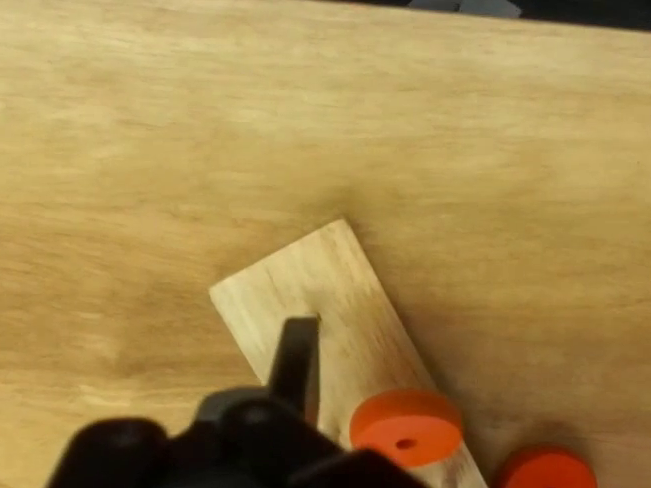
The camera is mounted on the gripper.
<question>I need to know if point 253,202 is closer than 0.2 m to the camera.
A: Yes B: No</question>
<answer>B</answer>
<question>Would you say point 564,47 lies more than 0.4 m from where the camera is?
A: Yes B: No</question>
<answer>B</answer>
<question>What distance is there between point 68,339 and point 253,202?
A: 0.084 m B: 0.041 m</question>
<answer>A</answer>
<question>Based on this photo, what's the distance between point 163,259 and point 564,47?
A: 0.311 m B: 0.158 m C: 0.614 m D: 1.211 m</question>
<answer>B</answer>
